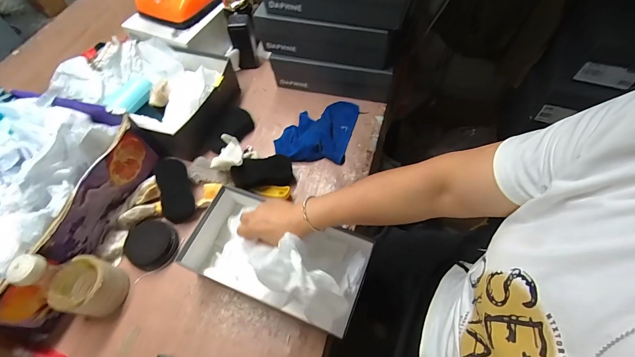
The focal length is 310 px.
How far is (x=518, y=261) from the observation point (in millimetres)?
264

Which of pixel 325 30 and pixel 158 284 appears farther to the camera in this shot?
pixel 325 30

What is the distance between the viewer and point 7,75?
944 mm

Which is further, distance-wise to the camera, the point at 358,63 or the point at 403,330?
the point at 358,63

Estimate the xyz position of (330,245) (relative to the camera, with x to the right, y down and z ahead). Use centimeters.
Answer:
(2.4, 12.3, 57.8)

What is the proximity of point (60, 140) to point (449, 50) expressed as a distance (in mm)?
1017

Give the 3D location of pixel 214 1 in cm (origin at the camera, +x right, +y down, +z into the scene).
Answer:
(-26.4, -45.5, 80.1)

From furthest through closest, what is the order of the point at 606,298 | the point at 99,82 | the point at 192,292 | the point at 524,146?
the point at 99,82 → the point at 192,292 → the point at 524,146 → the point at 606,298

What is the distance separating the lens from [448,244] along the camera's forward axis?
547mm

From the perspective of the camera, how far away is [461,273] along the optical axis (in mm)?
475

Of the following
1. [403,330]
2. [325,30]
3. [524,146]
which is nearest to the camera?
[524,146]

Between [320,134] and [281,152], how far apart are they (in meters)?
0.097

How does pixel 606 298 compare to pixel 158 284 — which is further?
pixel 158 284

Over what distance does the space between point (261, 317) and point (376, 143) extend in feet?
1.409

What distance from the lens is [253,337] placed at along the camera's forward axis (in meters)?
0.530

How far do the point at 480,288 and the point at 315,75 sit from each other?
59.7 cm

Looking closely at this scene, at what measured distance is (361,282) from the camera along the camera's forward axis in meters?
0.505

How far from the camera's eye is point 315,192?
0.656m

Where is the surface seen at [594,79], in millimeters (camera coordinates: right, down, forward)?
(579, -207, 652)

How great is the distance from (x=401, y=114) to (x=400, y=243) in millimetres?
620

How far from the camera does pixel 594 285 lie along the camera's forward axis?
20.6cm

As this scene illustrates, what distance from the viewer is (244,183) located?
65.0cm

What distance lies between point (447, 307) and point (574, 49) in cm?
63.1
